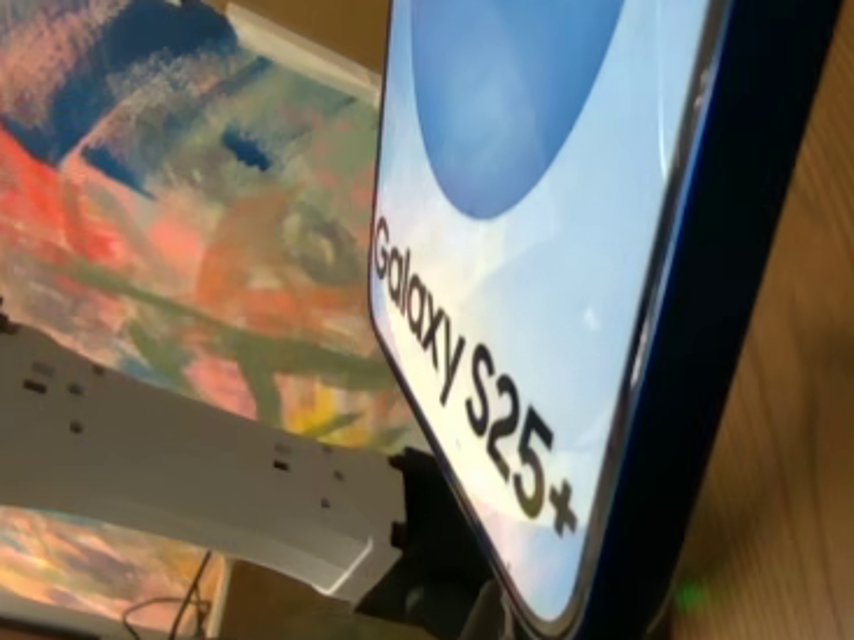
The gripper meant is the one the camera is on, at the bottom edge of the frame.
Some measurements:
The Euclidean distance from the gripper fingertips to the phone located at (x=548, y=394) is 5 cm.
